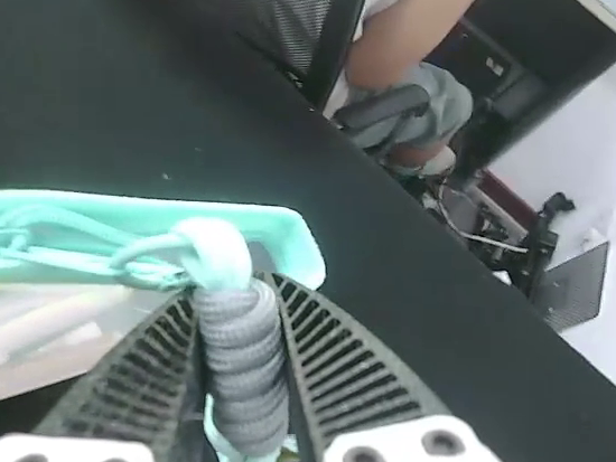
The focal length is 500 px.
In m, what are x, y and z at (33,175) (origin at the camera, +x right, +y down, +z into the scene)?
(-0.185, -0.038, 0.339)

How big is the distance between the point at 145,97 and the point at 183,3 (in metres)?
0.137

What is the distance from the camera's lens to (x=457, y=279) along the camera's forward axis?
0.455 metres

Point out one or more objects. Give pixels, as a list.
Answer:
- grey braided zip-pull cord (236, 365)

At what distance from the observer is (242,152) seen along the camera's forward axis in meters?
0.424

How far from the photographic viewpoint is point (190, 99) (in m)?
0.431

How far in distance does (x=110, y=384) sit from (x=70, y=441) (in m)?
0.013

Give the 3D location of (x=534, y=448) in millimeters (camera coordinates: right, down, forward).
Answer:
(176, 169, 400)

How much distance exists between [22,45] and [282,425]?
0.394m

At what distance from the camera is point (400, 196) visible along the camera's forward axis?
478 millimetres

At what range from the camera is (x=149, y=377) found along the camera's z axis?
0.088 metres

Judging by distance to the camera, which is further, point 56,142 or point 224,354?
point 56,142

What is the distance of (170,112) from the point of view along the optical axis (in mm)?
415

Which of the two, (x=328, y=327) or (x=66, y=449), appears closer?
(x=66, y=449)

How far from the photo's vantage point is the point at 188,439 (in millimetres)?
88

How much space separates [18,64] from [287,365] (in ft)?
1.240

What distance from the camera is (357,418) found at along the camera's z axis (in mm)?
84
